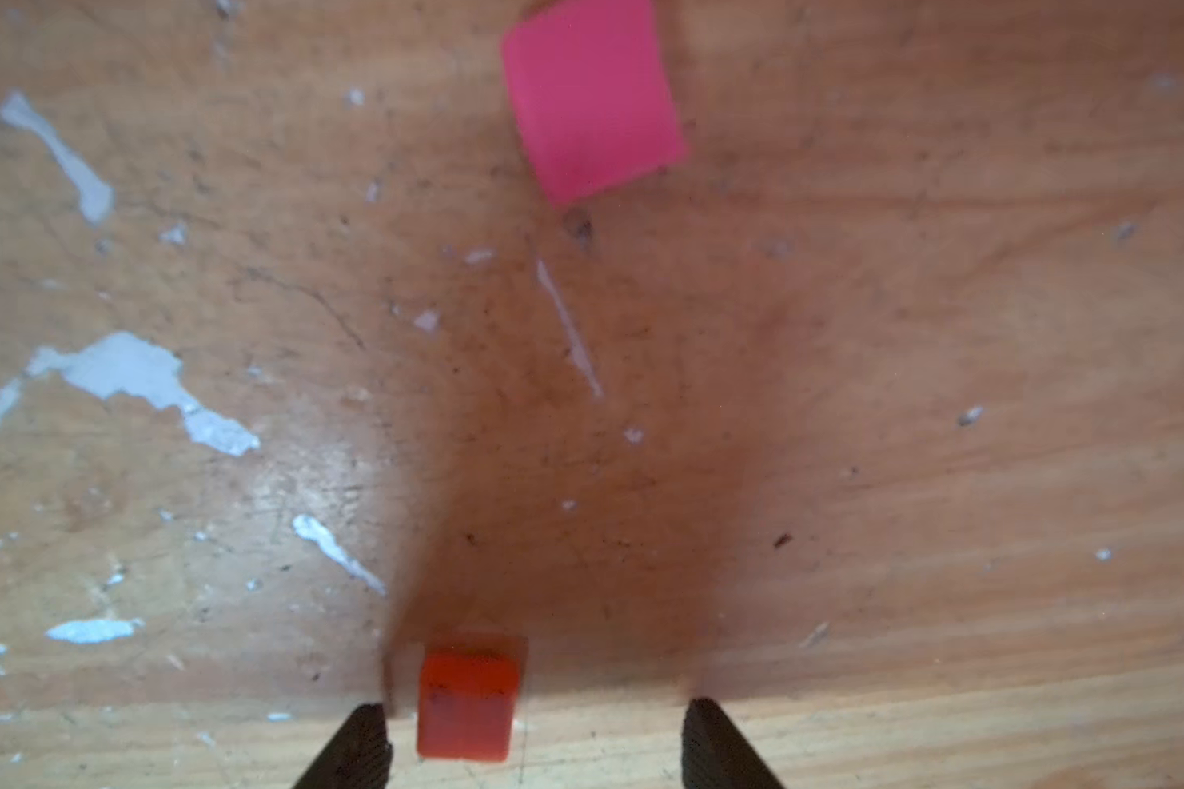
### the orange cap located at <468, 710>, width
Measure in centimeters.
1.7 cm.

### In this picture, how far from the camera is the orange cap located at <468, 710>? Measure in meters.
0.096 m.

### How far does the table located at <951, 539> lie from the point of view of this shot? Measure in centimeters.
9.3 cm.

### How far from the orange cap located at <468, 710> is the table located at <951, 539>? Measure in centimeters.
8.9 cm.

